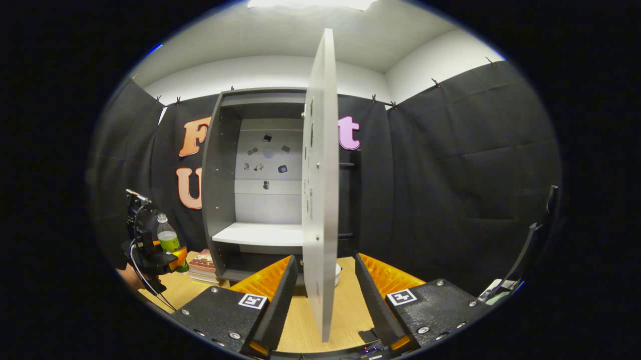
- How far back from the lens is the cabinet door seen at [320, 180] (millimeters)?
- approximately 165 millimeters
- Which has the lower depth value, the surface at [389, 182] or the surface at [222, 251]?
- the surface at [222, 251]
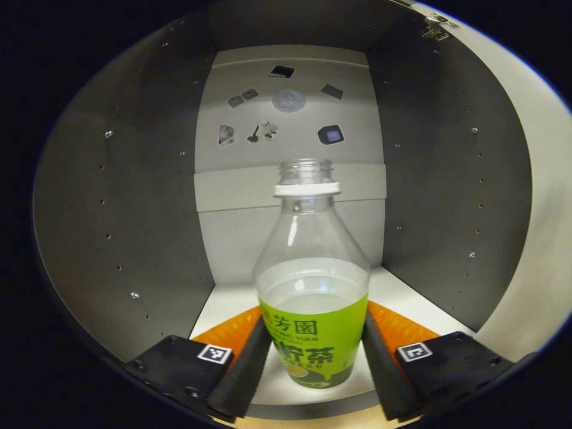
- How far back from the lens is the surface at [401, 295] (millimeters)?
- approximately 227 millimeters
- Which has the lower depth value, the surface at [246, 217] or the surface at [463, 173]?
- the surface at [463, 173]
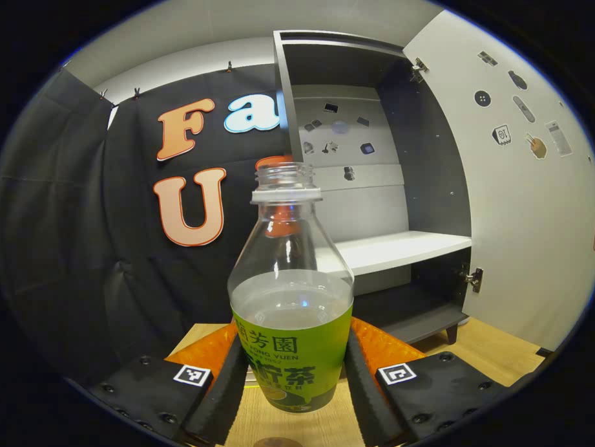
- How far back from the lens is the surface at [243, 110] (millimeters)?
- approximately 721 millimeters
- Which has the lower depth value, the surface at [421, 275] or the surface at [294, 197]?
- the surface at [294, 197]
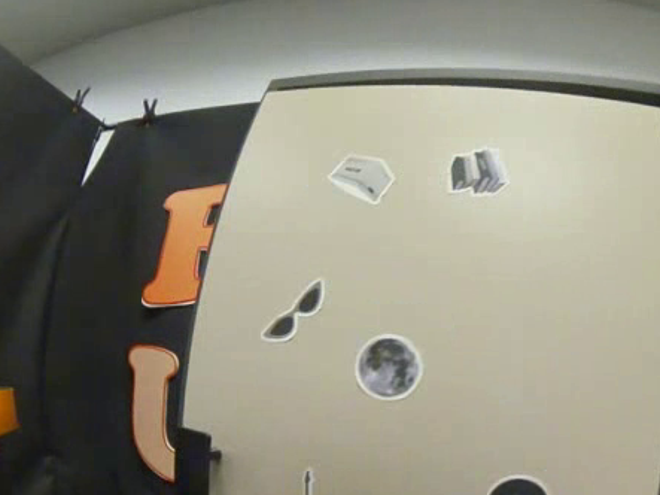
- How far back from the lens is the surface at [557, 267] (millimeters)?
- approximately 344 millimeters
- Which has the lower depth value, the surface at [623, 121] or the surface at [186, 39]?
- the surface at [623, 121]
